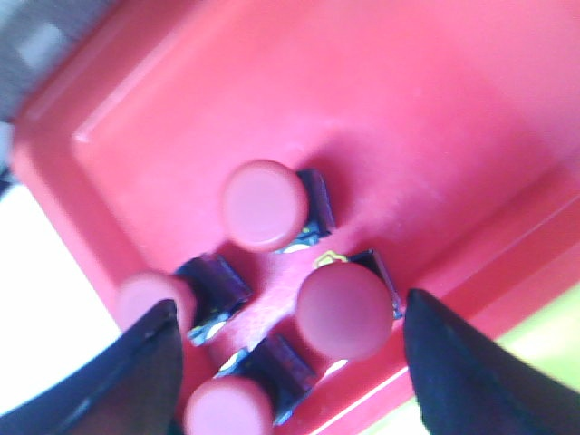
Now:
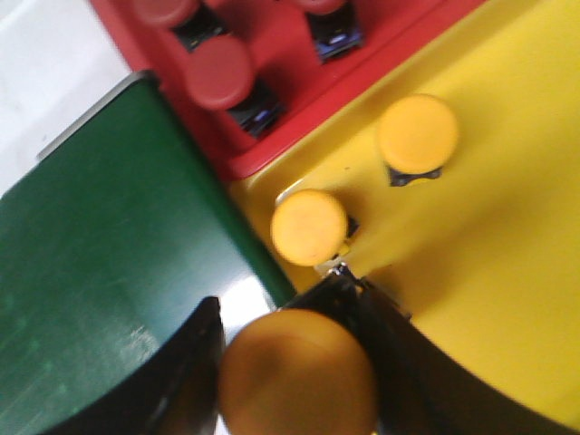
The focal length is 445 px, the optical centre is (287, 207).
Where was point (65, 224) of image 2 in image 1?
out of view
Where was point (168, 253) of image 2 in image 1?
out of view
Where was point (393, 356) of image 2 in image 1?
on the gripper
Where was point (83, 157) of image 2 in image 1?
out of view
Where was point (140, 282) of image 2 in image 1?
out of view
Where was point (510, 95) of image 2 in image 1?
out of view
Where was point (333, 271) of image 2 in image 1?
moved
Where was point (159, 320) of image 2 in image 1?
out of view
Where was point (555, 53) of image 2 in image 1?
out of view
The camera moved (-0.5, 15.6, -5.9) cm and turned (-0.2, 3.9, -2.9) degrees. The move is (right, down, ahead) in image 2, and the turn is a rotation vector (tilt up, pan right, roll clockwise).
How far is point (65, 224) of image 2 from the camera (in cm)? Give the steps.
Match in image 1: out of view, so can't triangulate
Estimated depth: about 25.5 cm
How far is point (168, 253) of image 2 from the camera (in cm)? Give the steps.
Match in image 1: out of view, so can't triangulate
Estimated depth: about 24.3 cm
